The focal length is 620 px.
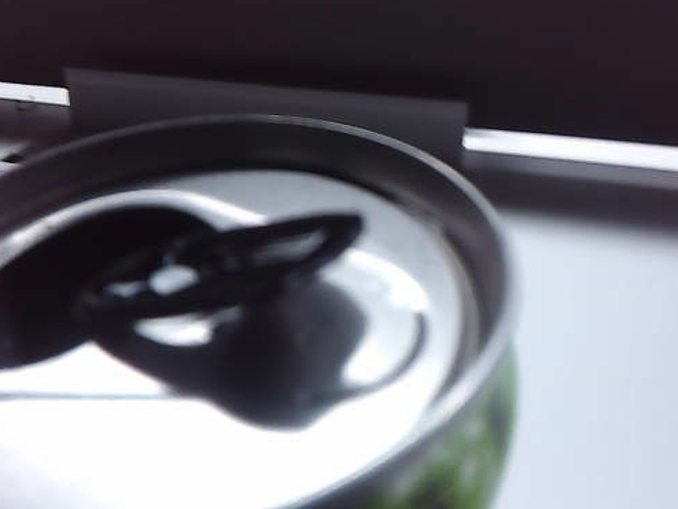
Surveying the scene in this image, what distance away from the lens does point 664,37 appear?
414 millimetres

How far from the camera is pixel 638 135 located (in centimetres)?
45.4

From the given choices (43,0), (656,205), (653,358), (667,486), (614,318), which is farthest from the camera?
(43,0)

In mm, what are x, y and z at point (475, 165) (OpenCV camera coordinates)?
(109, -71, 498)

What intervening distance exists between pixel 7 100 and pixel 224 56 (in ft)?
0.941

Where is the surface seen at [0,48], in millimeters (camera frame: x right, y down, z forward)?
(-329, -200, 614)

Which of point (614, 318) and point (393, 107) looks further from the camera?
point (393, 107)

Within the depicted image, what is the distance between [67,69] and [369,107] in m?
0.287

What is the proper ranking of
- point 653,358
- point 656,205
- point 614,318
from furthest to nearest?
point 656,205 > point 614,318 > point 653,358

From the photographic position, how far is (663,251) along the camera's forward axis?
37.9 cm

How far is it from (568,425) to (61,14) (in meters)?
0.546

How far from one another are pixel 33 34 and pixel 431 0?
380 mm

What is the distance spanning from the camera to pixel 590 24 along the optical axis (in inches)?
16.70

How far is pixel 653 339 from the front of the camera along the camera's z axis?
306 millimetres

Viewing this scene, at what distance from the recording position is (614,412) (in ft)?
0.868

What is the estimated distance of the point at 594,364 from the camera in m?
0.292

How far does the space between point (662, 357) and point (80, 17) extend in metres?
0.535

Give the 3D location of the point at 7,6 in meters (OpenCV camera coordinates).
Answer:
(-0.306, -0.230, 0.585)

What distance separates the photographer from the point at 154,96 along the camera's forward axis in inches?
21.21

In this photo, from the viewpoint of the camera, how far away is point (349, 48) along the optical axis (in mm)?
491

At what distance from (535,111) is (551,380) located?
0.831 feet

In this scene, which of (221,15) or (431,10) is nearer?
(431,10)

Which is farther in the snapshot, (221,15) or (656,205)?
(221,15)
